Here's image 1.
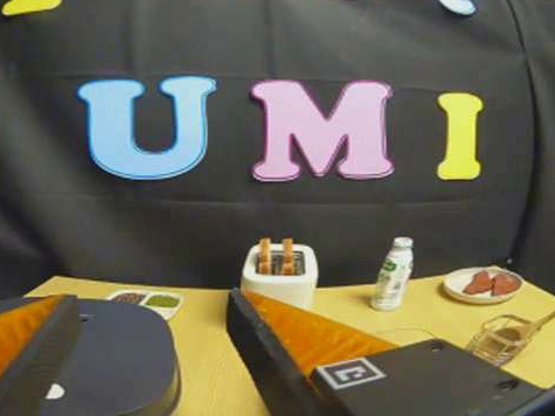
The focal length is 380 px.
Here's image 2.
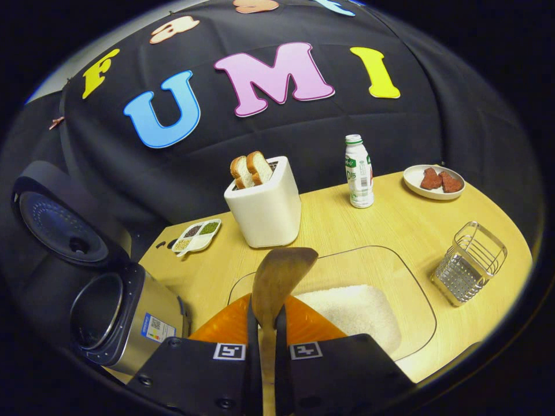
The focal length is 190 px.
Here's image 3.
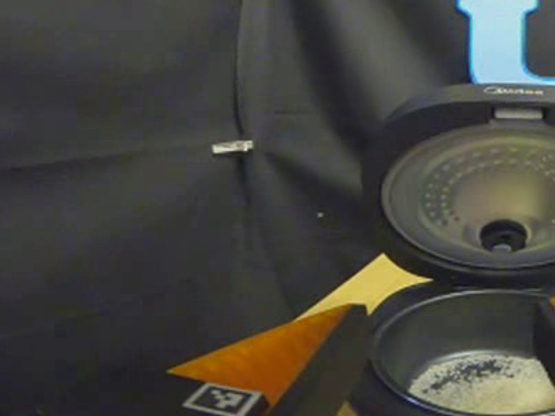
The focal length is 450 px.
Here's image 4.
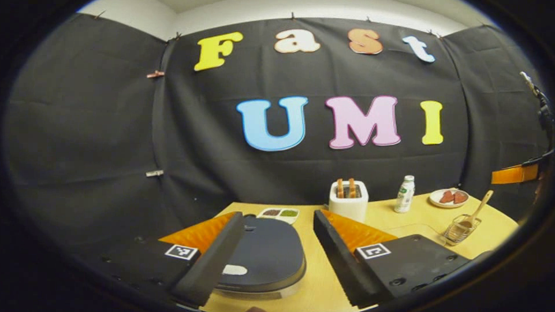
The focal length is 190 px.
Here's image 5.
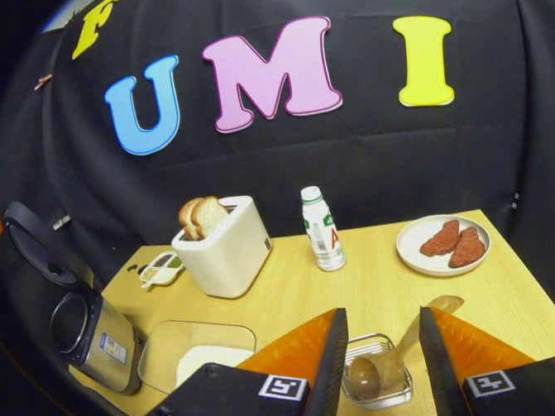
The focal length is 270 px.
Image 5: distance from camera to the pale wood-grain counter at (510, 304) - 0.295 metres
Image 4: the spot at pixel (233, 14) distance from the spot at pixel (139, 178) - 1.292 metres
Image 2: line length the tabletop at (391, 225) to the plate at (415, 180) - 0.265 metres
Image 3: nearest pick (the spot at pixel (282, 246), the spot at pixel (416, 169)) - the spot at pixel (416, 169)
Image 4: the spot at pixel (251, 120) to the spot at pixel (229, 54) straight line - 0.455 metres
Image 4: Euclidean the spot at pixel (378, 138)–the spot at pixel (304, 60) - 0.572 metres
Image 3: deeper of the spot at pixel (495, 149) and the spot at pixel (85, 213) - the spot at pixel (85, 213)
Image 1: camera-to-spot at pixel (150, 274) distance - 0.921 metres
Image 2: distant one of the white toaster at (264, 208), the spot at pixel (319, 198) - the spot at pixel (319, 198)
